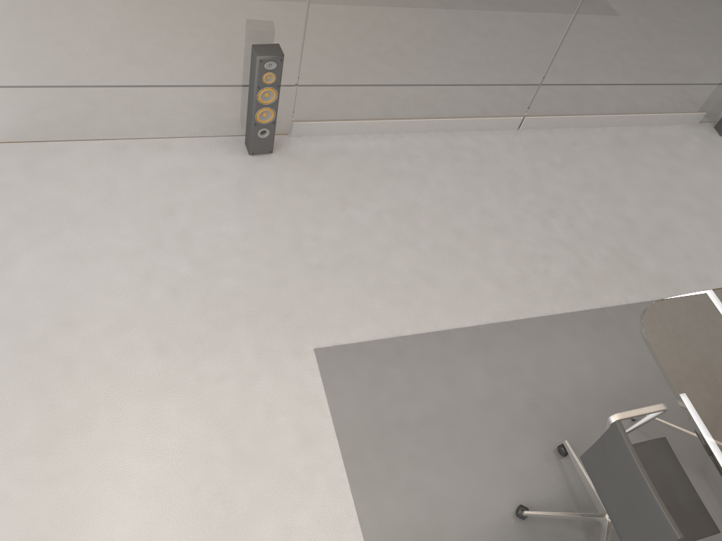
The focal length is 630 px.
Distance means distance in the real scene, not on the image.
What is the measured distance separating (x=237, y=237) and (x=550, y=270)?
6.13 feet

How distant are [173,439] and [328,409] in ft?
2.30

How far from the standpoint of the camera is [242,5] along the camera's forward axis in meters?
3.26

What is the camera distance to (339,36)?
3.55 m

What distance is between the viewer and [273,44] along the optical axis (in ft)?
11.2

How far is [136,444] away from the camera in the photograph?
2665 mm

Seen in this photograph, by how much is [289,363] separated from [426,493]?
0.88 m

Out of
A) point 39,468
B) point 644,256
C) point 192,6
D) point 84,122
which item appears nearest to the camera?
point 39,468

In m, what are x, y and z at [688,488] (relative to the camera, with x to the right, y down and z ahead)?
(1.35, 0.90, 2.58)

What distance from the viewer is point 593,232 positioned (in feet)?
13.4

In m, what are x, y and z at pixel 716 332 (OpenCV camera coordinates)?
(1.56, 0.27, 2.74)

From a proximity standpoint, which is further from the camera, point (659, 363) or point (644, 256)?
point (644, 256)

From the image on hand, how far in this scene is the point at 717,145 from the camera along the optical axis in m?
5.00

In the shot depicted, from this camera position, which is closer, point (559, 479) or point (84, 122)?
point (559, 479)

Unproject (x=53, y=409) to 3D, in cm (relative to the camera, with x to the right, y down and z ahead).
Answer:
(-132, 60, 268)

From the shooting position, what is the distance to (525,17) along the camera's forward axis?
3.80 metres

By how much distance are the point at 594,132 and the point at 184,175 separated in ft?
10.1

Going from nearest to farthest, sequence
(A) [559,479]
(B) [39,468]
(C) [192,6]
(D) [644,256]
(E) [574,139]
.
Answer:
(B) [39,468] → (A) [559,479] → (C) [192,6] → (D) [644,256] → (E) [574,139]

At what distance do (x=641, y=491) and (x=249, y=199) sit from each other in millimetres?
2493

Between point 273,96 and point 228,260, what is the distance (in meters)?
0.98

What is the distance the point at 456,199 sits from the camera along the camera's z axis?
4.00 metres

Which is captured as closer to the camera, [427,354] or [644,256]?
[427,354]

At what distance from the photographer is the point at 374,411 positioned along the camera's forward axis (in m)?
2.98
